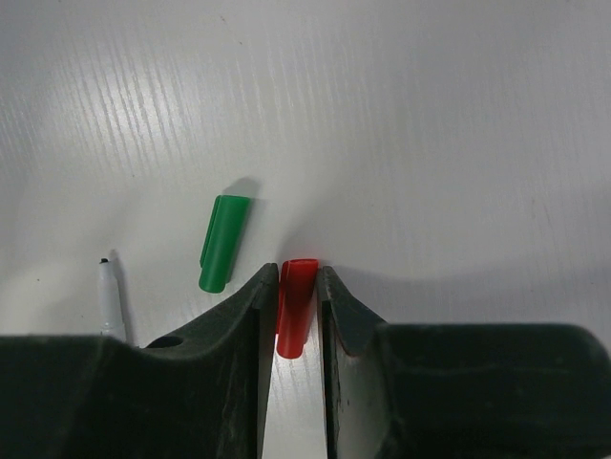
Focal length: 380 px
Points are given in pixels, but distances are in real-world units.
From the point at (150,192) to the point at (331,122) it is 8 cm.
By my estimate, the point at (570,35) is 12 cm from the camera.
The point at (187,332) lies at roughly 8 cm from the camera.
